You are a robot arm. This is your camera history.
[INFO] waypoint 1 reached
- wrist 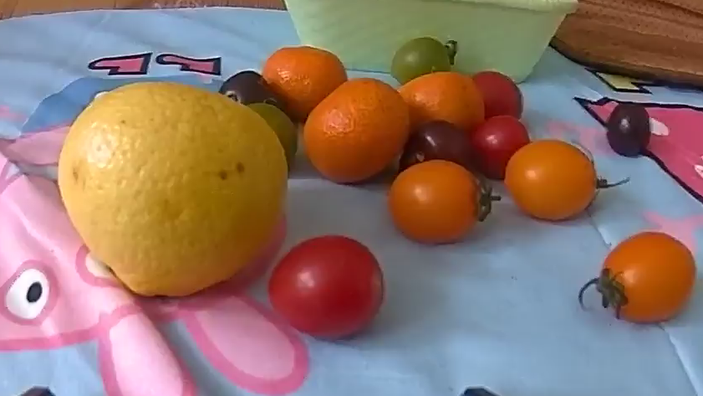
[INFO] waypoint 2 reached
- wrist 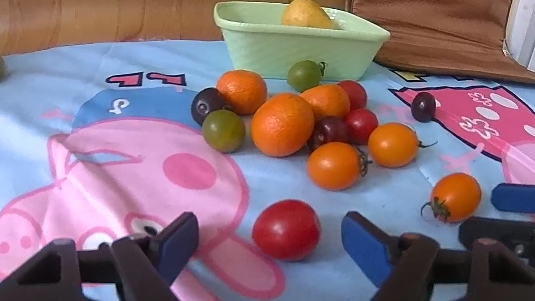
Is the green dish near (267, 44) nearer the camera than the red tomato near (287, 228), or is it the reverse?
The red tomato is nearer.

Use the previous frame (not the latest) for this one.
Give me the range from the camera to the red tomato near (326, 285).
157 mm, roughly.

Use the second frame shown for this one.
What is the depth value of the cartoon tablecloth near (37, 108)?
Looks like 235 mm.

